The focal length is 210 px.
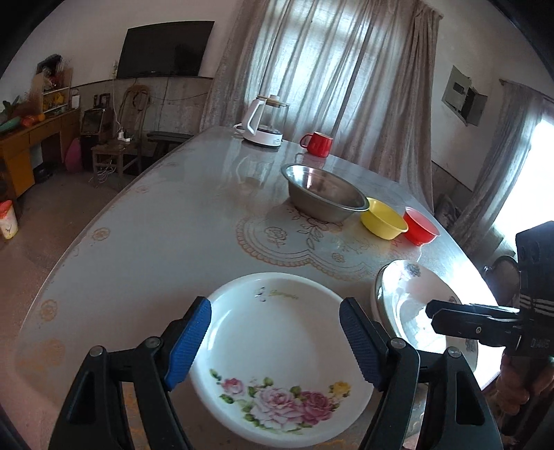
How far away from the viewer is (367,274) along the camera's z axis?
0.929 feet

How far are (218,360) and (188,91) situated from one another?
2.17 metres

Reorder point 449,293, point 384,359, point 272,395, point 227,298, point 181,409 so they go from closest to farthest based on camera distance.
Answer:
1. point 384,359
2. point 181,409
3. point 272,395
4. point 227,298
5. point 449,293

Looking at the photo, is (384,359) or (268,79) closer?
(384,359)

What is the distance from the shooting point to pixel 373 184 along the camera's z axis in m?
0.72

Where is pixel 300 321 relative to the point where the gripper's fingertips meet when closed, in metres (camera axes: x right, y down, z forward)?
(0.023, 0.039, 0.056)

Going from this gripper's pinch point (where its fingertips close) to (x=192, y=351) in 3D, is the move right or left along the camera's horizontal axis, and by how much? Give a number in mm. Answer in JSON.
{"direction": "left", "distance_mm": 37}

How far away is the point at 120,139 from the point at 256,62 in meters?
1.46

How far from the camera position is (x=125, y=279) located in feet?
0.55

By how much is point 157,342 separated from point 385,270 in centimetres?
24.3

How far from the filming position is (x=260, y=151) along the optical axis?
59.6cm

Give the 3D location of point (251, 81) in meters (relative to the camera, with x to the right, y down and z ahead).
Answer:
(-0.202, -1.385, 1.450)

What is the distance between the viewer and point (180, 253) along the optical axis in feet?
0.71

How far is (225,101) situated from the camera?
155.3 centimetres

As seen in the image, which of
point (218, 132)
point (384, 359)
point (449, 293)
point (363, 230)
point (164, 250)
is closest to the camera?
point (384, 359)

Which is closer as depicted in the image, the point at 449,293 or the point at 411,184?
the point at 449,293

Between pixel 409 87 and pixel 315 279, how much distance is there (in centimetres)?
213.6

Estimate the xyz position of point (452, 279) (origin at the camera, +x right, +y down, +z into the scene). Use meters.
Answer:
(0.417, 0.089, 0.364)

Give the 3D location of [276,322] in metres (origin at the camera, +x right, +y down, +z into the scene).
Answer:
(0.001, 0.071, 0.180)

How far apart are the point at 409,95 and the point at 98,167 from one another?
120.98 inches

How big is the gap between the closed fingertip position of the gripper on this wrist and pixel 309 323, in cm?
7.6

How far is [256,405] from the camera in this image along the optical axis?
11.7 centimetres

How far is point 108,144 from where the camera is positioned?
4.510 feet

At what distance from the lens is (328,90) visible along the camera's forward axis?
1472mm

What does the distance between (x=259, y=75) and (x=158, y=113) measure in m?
1.06

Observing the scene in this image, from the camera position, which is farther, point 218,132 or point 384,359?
point 218,132

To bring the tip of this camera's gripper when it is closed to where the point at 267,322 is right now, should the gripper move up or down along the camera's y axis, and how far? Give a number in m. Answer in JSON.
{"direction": "down", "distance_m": 0.035}
